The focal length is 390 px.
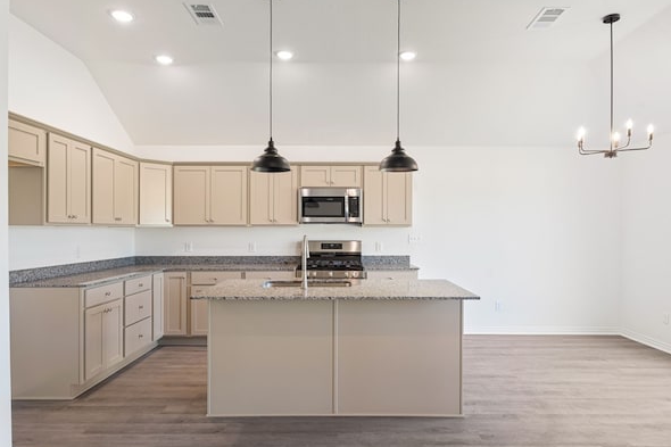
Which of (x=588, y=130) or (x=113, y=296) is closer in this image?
(x=113, y=296)

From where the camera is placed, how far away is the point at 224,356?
9.64 ft

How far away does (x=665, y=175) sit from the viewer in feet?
14.7

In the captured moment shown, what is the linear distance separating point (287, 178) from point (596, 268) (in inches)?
175

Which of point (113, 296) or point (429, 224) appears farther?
point (429, 224)

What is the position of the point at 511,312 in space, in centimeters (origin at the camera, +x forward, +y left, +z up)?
(532, -245, -124)

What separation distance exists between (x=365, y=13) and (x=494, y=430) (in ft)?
11.0

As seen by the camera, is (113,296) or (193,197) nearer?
(113,296)

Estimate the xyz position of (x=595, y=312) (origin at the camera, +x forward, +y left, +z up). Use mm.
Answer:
(5262, -3601, -1229)

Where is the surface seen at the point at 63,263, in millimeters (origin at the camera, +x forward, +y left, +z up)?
(4064, 2810, -413)

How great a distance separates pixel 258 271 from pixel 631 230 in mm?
4939

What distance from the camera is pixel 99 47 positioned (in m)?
3.90

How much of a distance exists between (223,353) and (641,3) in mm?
4181

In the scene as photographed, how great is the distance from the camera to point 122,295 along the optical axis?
402 centimetres

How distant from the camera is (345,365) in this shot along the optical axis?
293 cm

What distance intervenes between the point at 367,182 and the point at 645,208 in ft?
11.6

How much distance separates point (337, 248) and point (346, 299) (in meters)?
2.59

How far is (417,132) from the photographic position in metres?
5.22

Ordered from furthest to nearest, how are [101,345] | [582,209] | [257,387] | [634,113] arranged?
[582,209] → [634,113] → [101,345] → [257,387]

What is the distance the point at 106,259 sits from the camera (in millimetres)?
4798

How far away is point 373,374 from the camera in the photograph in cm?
292

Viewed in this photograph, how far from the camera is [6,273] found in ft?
8.07

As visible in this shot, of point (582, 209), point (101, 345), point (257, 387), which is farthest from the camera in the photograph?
point (582, 209)
